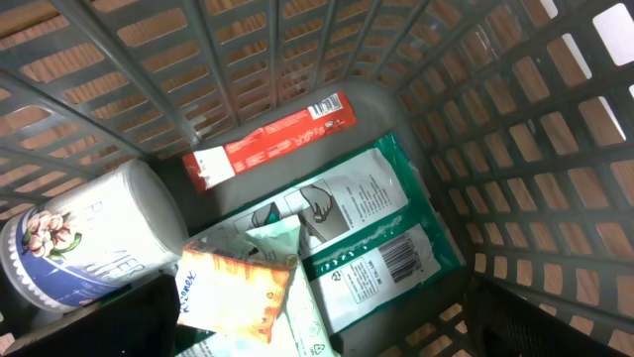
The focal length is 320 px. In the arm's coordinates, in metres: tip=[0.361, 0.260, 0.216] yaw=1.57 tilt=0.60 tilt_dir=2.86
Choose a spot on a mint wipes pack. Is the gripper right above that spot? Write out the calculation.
Mint wipes pack: at (377, 248)
Where the gripper would land: (279, 245)
Offset right in the image ≈ 0.088 m
Offset up in the image ≈ -0.005 m
Image right, in the arm's axes = (cos(yaw), sin(yaw)) = (cos(1.57), sin(1.57)) = (0.001, 1.000)
Image up, in the arm's axes = (-sin(yaw), cos(yaw)) = (-1.000, 0.001)
Move = offset right × image right + offset up × image up = 0.088 × (0.001, 1.000) + (-0.005) × (-1.000, 0.001) = (0.005, 0.088) m
Goal = tip + move = (0.361, 0.260) + (0.005, 0.088) = (0.366, 0.348) m
Length of the move = √(0.005² + 0.088²) = 0.088 m
Lined up (within 0.02 m)? 0.088 ≥ 0.02, so no
